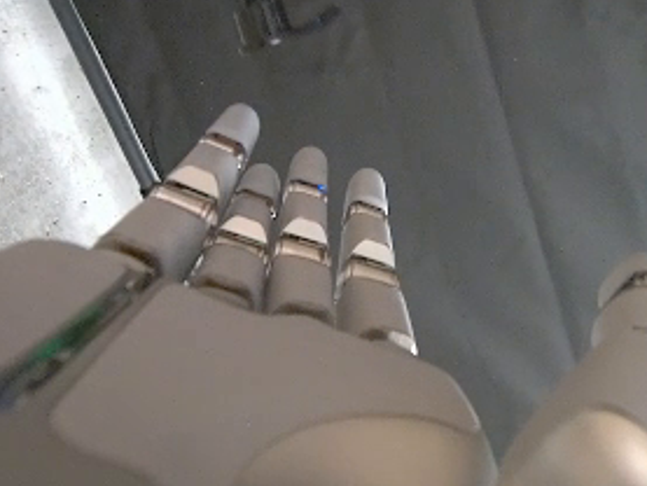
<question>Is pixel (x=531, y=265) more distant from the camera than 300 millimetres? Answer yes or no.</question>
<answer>yes</answer>
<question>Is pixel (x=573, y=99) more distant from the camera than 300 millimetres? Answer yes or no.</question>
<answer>yes</answer>
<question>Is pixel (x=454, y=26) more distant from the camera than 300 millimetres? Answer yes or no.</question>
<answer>yes</answer>
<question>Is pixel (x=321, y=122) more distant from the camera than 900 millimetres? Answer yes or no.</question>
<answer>no</answer>
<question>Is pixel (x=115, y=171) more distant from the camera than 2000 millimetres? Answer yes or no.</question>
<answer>no</answer>
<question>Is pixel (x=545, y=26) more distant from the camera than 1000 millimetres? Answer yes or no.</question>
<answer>no</answer>
